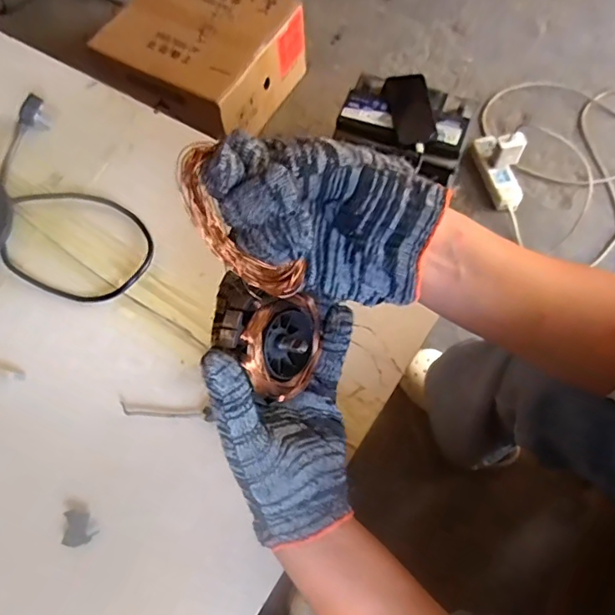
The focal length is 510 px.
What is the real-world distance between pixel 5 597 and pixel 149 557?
0.12 metres

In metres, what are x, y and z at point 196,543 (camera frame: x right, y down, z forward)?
(-0.096, 0.208, 0.427)

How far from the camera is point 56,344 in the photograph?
0.51m

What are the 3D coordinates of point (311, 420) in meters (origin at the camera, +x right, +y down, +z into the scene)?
(0.003, 0.078, 0.338)

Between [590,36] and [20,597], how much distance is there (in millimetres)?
1461

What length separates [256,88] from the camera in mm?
1137

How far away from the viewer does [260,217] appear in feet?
0.77

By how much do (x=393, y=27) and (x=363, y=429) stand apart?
1.15 meters

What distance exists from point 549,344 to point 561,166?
905 mm

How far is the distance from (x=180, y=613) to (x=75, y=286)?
13.27 inches

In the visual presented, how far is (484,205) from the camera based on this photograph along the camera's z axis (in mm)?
1093

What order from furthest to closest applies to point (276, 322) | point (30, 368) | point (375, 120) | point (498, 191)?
1. point (498, 191)
2. point (375, 120)
3. point (30, 368)
4. point (276, 322)

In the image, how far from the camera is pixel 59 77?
67.3 centimetres

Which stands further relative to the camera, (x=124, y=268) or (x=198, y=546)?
(x=124, y=268)

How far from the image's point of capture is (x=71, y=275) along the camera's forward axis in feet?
1.80

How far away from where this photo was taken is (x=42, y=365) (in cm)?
50.1

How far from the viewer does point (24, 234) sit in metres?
0.57

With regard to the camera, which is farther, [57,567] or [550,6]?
[550,6]

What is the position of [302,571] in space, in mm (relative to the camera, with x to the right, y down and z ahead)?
(-2, 162, 293)

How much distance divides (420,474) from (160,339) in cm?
53.4

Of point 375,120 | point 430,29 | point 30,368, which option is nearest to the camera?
point 30,368

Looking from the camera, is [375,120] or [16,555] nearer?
[16,555]

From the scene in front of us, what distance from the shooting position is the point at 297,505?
0.30 m
